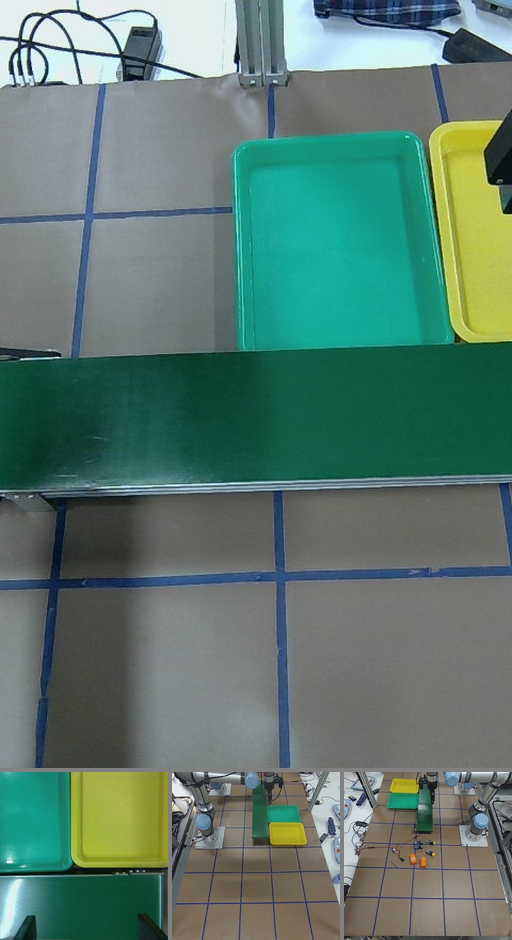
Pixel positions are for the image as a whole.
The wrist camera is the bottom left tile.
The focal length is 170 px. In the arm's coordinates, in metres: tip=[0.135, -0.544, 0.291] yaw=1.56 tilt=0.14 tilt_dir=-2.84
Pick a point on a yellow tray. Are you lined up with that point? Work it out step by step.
Yellow tray: pixel (122, 818)
Where the gripper would land: (83, 885)
Error right in the picture ≈ 0.108 m
Error up in the picture ≈ 0.164 m
Picture right, in the arm's axes = (cos(yaw), sin(yaw)) = (cos(1.56), sin(1.56)) = (0.011, 1.000)
Picture up, in the arm's axes = (-sin(yaw), cos(yaw)) = (-1.000, 0.011)
Move = error right * picture right + error up * picture up = 0.108 * (0.011, 1.000) + 0.164 * (-1.000, 0.011) = (-0.163, 0.110) m
New position = tip + move = (0.135, -0.544) + (-0.163, 0.110) = (-0.028, -0.434) m
Length of the move = sqrt((-0.163)^2 + 0.110^2) = 0.197 m
Lined up (within 0.02 m)? 0.197 >= 0.02, so no
